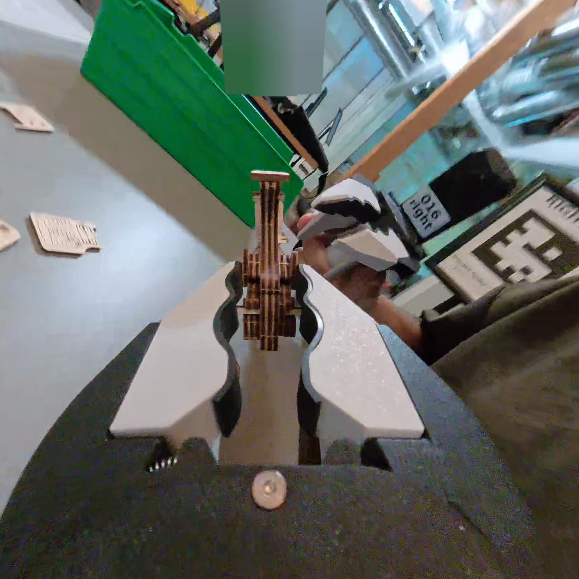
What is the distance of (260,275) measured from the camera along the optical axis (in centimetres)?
14.3

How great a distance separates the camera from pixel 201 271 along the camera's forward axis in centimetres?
26.4

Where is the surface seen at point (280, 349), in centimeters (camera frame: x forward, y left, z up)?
(28.9, 1.0, -6.0)

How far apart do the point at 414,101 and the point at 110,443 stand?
6.010m

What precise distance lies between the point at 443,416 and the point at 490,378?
0.800 ft

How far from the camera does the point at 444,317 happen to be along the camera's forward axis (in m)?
0.398

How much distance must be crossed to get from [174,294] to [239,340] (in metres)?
0.068

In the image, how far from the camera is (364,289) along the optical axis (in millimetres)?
277

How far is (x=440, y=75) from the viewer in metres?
3.773

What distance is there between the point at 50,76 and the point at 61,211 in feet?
0.641

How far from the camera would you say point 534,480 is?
18.6 cm

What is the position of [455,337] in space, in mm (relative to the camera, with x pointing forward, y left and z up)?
(372, -205, -60)

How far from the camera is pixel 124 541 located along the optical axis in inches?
1.67

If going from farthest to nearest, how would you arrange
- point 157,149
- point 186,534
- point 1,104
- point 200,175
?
point 200,175 > point 157,149 > point 1,104 > point 186,534

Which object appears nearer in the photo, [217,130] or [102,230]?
[102,230]

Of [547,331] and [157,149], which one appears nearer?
[547,331]

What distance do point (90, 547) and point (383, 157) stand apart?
9.783 feet

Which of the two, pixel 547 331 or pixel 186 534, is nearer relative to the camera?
pixel 186 534

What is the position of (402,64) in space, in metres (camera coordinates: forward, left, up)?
(4.754, -1.779, 3.571)

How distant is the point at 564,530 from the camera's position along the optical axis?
0.161 metres

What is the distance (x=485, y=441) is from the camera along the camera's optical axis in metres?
0.064

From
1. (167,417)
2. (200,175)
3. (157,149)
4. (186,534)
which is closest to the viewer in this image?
(186,534)

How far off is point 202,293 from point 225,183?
1.065ft
